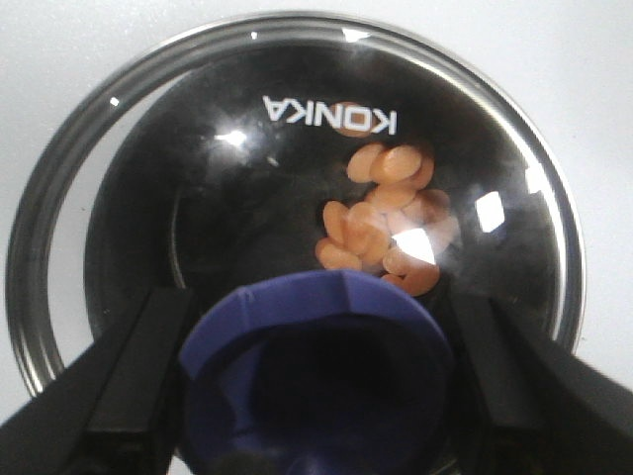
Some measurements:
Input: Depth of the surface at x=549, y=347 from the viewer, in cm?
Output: Around 8.7 cm.
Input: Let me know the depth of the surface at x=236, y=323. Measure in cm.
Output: I'd estimate 8.6 cm.
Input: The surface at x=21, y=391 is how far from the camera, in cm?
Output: The surface at x=21, y=391 sits about 25.4 cm away.
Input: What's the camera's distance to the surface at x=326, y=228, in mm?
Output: It's 250 mm away.
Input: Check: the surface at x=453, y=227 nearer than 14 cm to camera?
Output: no
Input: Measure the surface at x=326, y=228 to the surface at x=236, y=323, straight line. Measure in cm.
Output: Somewhere around 16.5 cm.
